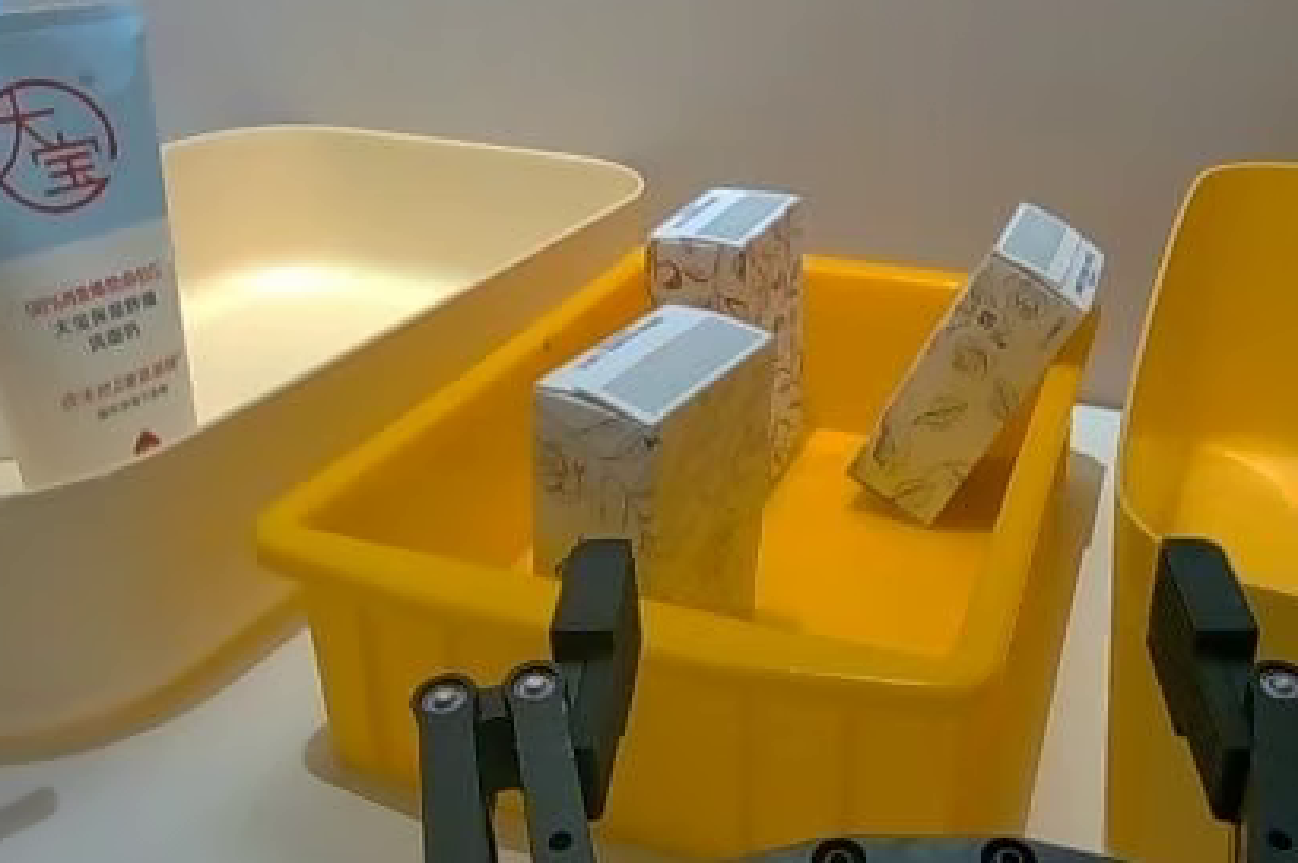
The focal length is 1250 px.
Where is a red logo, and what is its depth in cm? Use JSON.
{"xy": [49, 153], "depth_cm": 35.8}
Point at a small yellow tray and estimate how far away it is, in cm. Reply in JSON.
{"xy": [883, 693], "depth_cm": 24.5}
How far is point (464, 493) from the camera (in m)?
0.37
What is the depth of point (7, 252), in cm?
35.8
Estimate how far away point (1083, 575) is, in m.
0.41
